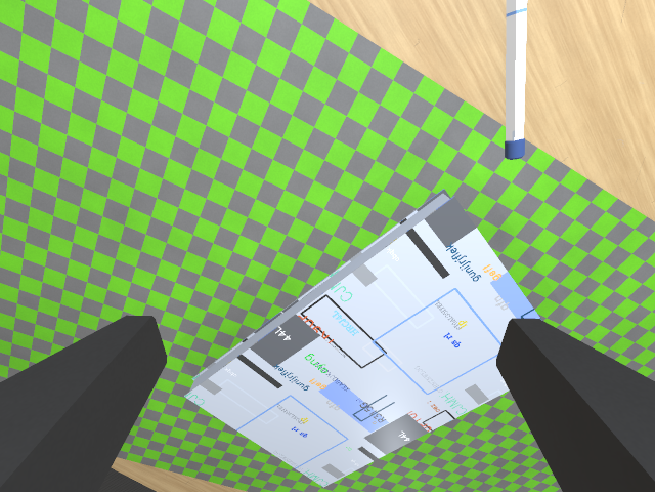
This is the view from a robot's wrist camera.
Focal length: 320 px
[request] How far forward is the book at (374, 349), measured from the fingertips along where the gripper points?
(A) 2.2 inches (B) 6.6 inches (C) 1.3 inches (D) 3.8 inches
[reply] D
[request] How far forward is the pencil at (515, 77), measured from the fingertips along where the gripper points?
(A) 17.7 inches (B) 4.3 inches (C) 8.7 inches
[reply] B
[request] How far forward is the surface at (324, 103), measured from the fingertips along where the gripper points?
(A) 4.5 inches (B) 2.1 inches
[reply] A
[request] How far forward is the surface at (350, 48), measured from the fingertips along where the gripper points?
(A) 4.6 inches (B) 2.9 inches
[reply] A
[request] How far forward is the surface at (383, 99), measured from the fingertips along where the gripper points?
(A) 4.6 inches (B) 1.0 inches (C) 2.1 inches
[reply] A
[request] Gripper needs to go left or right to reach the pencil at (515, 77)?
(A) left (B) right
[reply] B
